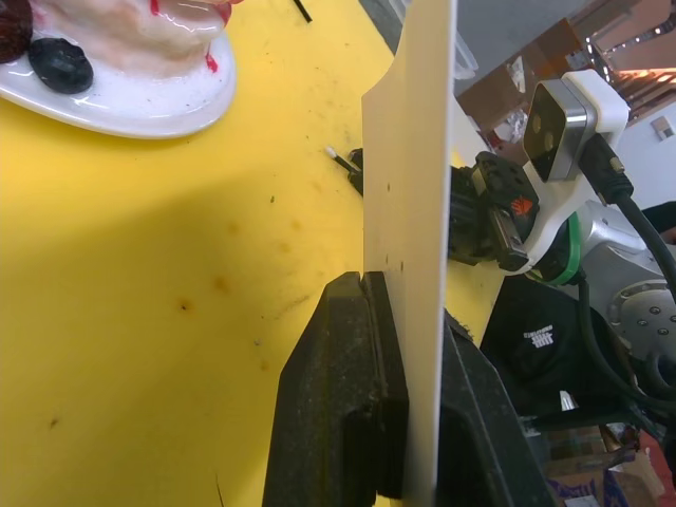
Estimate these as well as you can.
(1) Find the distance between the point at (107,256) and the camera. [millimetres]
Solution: Close to 113 mm.
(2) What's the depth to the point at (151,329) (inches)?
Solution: The depth is 4.4 in.
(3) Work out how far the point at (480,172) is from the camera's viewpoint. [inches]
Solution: The depth is 9.4 in.
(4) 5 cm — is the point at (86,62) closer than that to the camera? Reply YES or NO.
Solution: NO
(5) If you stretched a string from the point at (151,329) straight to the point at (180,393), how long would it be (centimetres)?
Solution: My estimate is 1.9 cm.
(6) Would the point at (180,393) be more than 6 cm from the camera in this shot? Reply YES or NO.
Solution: YES
